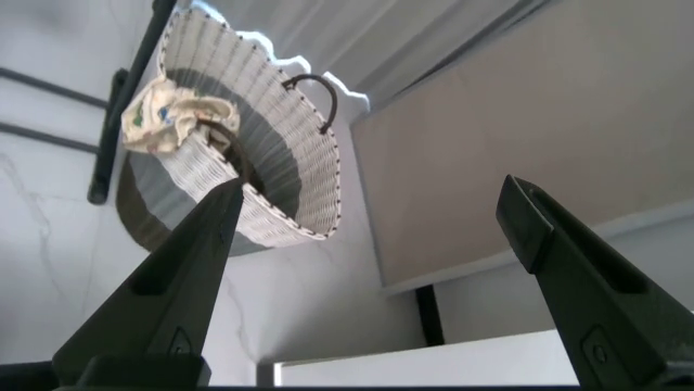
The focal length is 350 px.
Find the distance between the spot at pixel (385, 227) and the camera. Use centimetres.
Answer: Estimated at 149.7 cm.
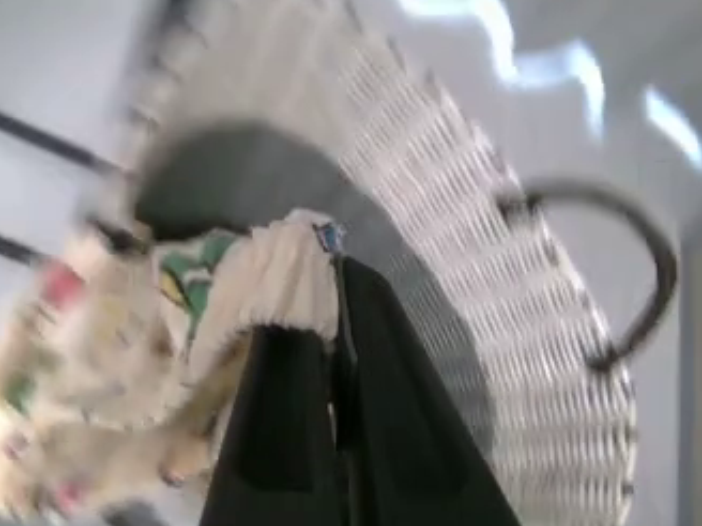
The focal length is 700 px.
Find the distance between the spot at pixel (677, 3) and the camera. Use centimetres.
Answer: Estimated at 117.4 cm.
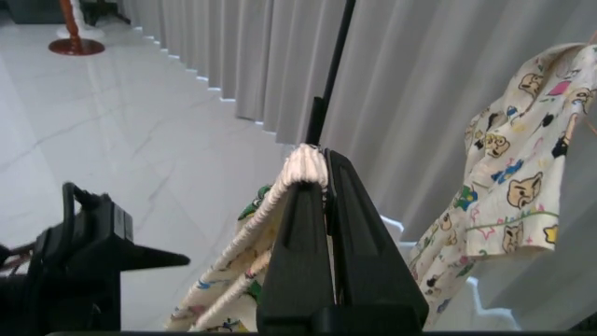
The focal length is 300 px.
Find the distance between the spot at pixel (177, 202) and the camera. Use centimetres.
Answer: Estimated at 145.7 cm.
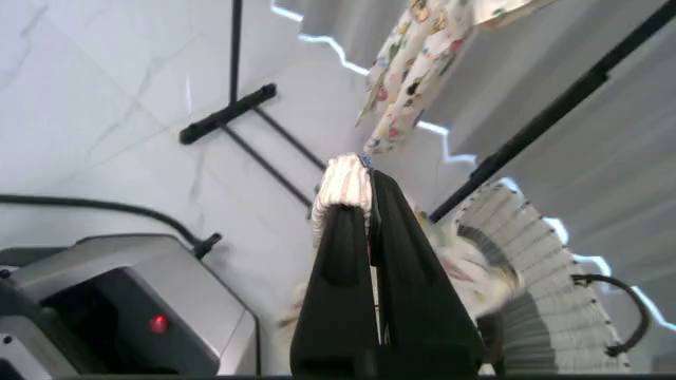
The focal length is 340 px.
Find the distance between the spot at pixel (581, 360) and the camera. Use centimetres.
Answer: Estimated at 67.0 cm.
